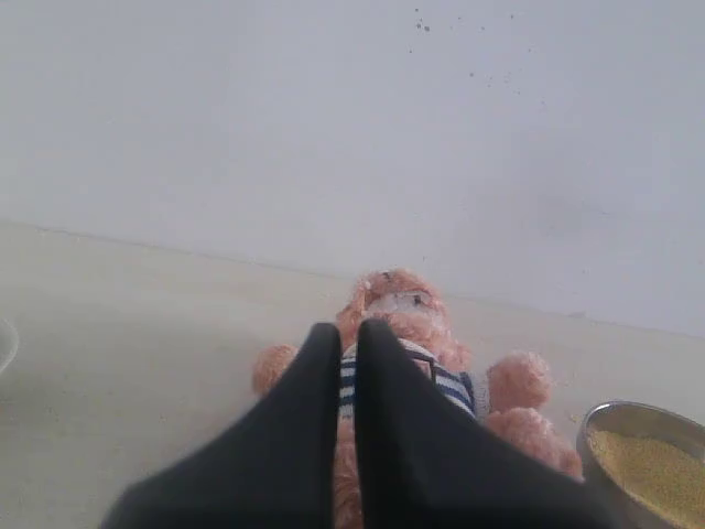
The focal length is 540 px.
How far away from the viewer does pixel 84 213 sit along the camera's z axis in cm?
68.2

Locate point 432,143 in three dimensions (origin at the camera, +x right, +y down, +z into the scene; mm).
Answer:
(97, -114, 644)

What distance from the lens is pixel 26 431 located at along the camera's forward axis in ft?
1.249

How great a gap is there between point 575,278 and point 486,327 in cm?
15.9

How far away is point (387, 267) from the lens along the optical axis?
0.718 m

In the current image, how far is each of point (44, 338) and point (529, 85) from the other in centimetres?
55.5

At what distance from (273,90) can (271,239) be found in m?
0.188

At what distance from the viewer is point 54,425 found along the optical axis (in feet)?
1.278

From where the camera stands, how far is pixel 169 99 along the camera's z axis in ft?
2.032

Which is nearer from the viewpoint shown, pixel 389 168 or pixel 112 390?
pixel 112 390

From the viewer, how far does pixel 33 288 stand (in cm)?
55.5

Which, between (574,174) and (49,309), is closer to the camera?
(49,309)

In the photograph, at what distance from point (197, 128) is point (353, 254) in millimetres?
246

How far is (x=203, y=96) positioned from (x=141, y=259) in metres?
0.210

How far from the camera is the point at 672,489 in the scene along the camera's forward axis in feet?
1.282

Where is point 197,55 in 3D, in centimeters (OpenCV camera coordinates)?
(-16.7, -20.2, 59.8)

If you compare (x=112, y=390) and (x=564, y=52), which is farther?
(x=564, y=52)

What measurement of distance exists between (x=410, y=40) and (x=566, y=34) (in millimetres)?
169

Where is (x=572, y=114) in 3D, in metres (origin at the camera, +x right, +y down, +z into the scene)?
(0.257, -0.146, 0.632)

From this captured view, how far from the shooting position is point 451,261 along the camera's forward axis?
0.714 metres

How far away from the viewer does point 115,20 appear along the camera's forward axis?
58.4cm
